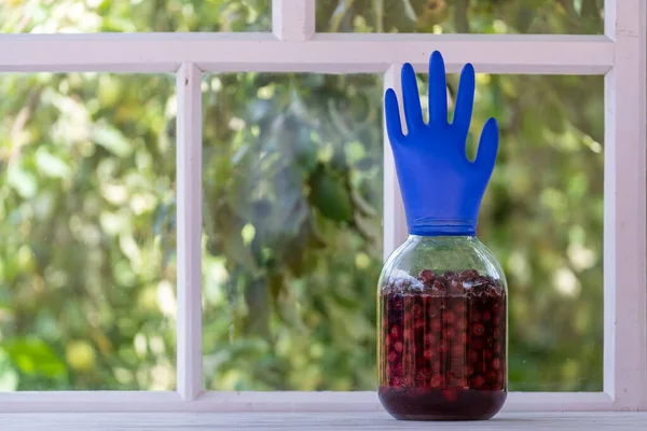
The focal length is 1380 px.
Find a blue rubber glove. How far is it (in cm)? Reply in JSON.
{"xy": [439, 154], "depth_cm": 178.4}
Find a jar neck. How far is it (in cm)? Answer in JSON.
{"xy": [443, 227], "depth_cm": 178.4}
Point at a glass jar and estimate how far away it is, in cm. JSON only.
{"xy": [442, 330], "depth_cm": 176.3}
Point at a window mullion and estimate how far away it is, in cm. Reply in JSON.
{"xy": [189, 231], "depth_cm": 194.2}
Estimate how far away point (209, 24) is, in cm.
211.4
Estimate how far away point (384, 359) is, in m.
1.813
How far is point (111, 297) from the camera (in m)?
2.149
